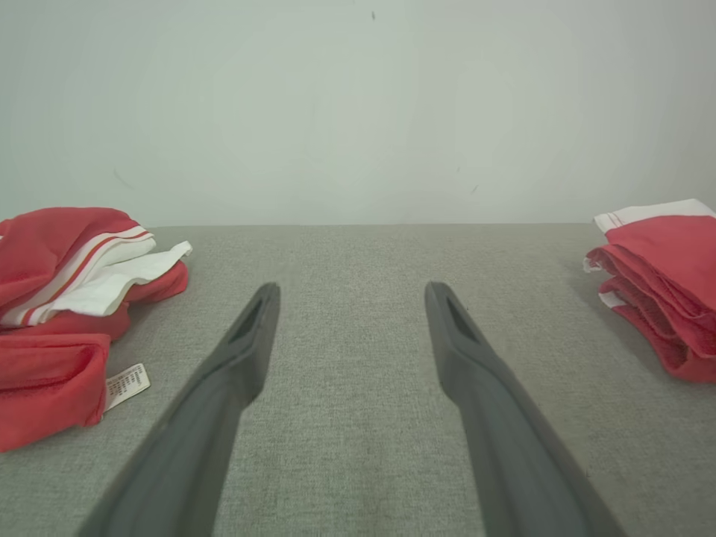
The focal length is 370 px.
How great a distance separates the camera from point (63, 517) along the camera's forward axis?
0.507 ft

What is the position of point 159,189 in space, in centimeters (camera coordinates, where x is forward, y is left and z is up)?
(58.4, 32.7, 13.1)

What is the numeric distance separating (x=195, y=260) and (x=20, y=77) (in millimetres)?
446

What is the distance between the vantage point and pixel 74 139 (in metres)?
0.539

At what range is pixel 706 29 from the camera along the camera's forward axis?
21.01 inches

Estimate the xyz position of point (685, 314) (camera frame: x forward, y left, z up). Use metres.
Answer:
(0.229, -0.212, -0.030)

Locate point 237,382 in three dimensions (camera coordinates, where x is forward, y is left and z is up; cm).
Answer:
(7.6, 2.6, -2.5)

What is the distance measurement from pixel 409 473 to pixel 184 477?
15.4 centimetres

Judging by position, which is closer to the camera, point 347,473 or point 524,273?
point 347,473

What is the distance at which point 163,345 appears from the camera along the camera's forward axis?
25.0 centimetres

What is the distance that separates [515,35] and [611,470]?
0.566 meters

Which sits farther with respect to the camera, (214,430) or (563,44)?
(563,44)

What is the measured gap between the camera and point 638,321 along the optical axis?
27.3cm

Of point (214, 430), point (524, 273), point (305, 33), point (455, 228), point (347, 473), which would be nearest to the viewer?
point (214, 430)

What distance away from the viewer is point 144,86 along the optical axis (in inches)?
20.34

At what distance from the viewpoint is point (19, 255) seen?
206 mm

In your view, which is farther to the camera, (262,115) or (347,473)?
(262,115)

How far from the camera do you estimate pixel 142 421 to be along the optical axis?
0.198 m

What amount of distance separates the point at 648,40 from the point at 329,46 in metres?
0.478

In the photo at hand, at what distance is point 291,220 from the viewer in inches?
24.59

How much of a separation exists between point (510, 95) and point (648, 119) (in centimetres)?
24.4

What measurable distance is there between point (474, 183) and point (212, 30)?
45.8cm

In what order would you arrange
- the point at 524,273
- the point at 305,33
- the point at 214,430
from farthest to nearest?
the point at 305,33 > the point at 524,273 > the point at 214,430
